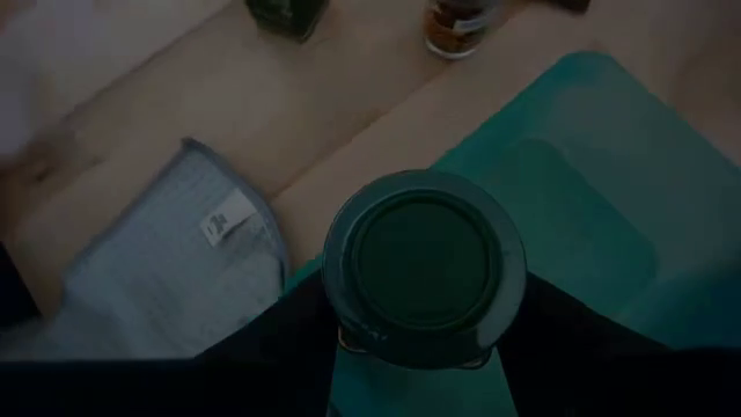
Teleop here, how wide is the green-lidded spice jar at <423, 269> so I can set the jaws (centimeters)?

roughly 4.1 cm

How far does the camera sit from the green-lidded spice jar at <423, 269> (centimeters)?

The green-lidded spice jar at <423, 269> sits about 7.5 cm away.

